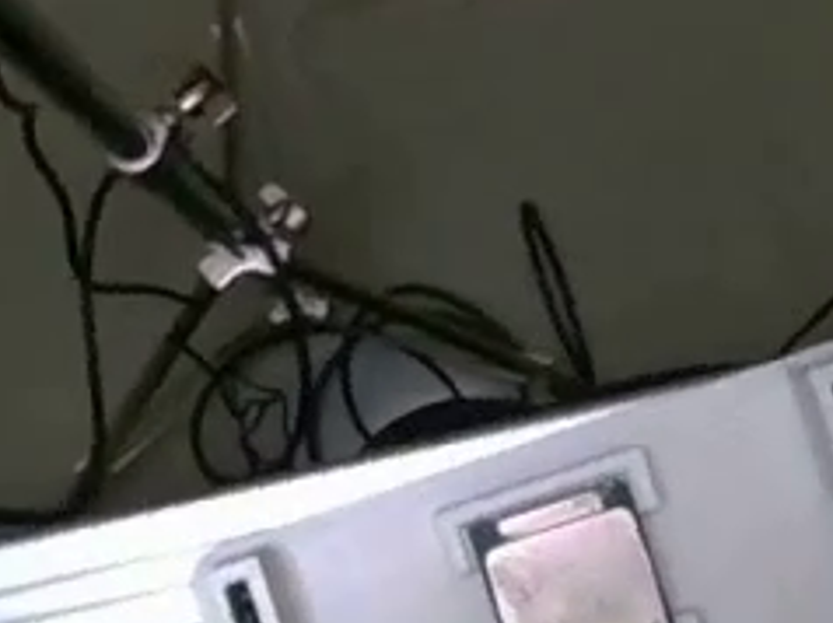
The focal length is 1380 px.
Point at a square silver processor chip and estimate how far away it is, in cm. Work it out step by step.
Location: (572, 582)
Endpoints: (497, 618), (653, 567)
Size in the image = √((653 − 497)² + (618 − 567)²) = 164 px
Actual size ≈ 4.4 cm
Distance = focal length × actual size / size in the image = 1380 × 4.4 / 164 = 37.0 cm
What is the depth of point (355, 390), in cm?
123.9
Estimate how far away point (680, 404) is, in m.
0.380
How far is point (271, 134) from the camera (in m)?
1.248
